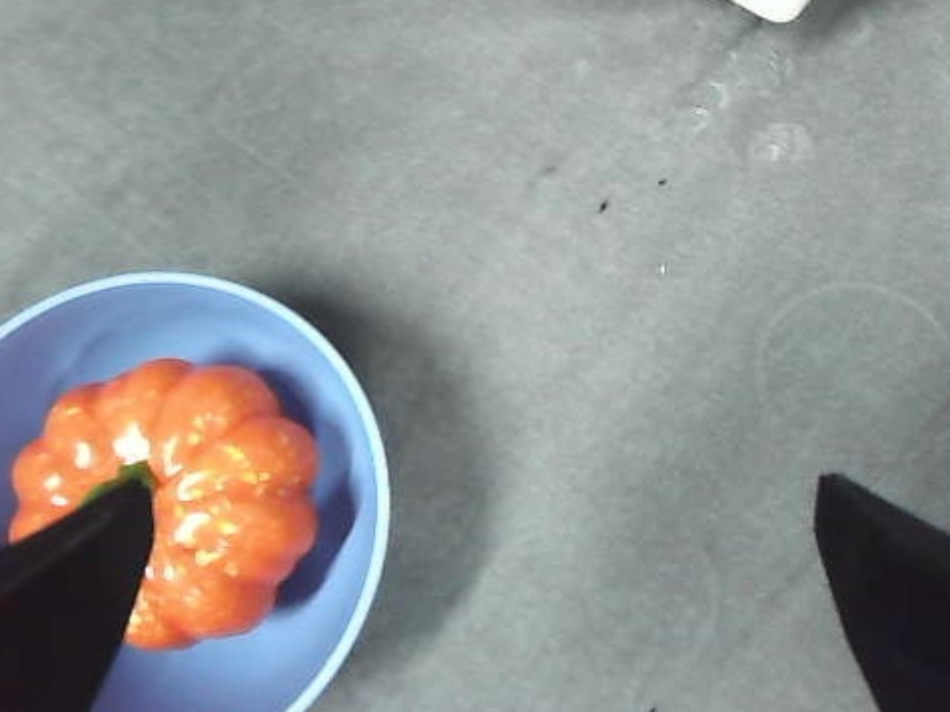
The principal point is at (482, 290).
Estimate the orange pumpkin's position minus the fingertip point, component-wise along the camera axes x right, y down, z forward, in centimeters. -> [-6.8, 1.7, 11.7]
